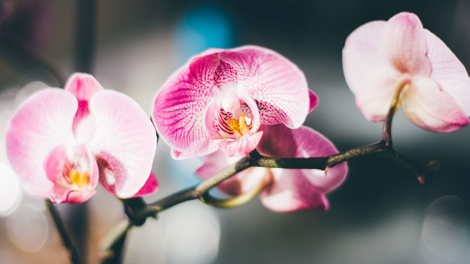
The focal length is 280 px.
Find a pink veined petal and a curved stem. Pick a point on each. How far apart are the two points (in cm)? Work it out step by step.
Pink veined petal: at (39, 135), depth ~ 14.8 cm
Curved stem: at (233, 199), depth ~ 16.0 cm
Difference across the image ~ 11.1 cm
Depth difference = 16.0 - 14.8 = 1.2 cm
Total distance = sqrt(difference across the image**2 + depth difference**2) = sqrt(11.1**2 + 1.2**2) = 11.2 cm
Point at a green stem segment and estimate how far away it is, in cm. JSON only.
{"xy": [392, 114], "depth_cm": 13.1}
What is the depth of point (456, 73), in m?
0.13
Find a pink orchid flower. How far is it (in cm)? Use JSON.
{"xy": [230, 101], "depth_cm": 12.6}
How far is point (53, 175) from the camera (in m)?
0.14
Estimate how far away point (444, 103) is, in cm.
12.7
